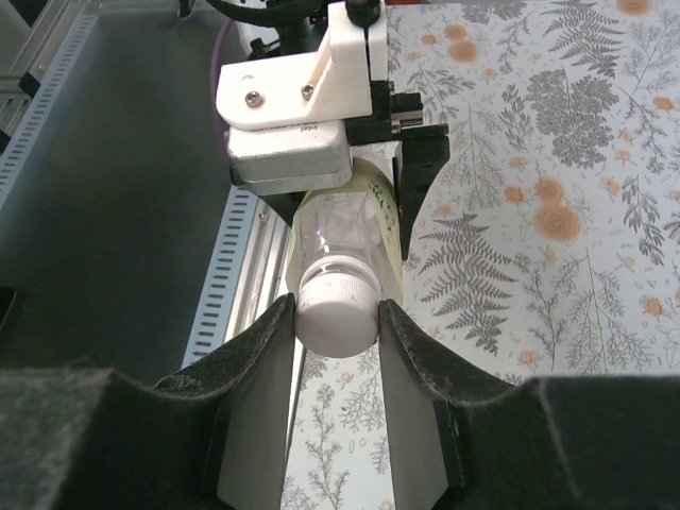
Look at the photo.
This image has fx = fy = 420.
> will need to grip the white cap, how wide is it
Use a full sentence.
The estimated width of the white cap is 0.027 m.
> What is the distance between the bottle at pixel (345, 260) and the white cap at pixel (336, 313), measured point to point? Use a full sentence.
The bottle at pixel (345, 260) and the white cap at pixel (336, 313) sit about 0.022 m from each other.
